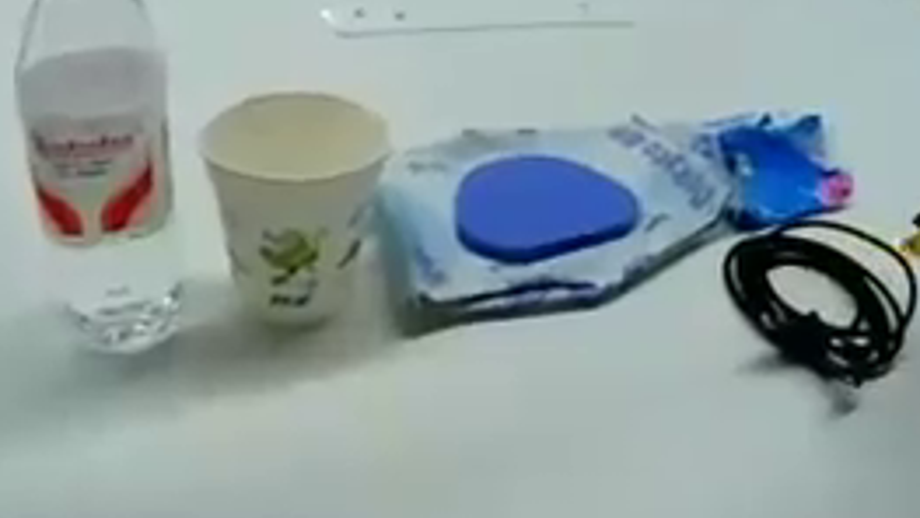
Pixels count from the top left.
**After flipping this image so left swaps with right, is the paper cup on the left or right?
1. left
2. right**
2

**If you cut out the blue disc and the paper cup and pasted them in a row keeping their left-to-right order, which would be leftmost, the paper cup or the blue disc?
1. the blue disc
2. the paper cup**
2

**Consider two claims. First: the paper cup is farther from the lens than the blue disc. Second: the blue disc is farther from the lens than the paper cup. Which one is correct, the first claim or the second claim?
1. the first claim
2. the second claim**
2

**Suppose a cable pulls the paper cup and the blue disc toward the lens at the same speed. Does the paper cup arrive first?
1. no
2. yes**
2

